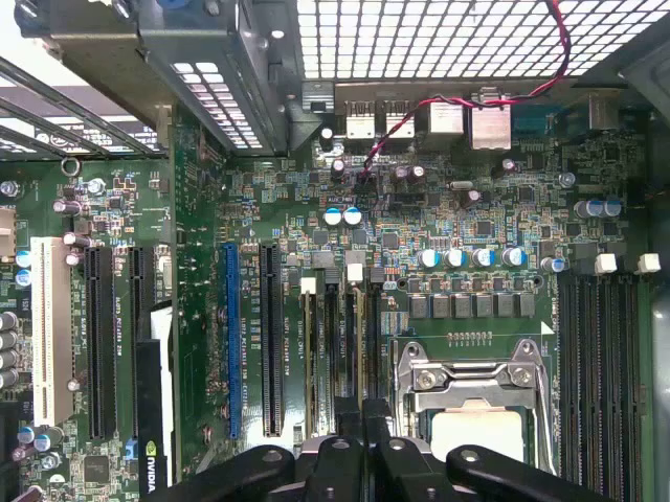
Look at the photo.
Euclidean the CPU socket at (477, 392)–point (493, 398) (cm): 0.8
point (71, 288) distance from point (419, 172) (cm): 17.4
dist point (112, 292) to point (72, 274) (cm): 2.1
depth to the CPU socket at (477, 392) (cm): 19.5
farther from lens, point (72, 274) or point (108, 90): point (72, 274)
point (71, 288) camera distance (cm): 19.8
camera range to point (419, 172) (cm): 19.0
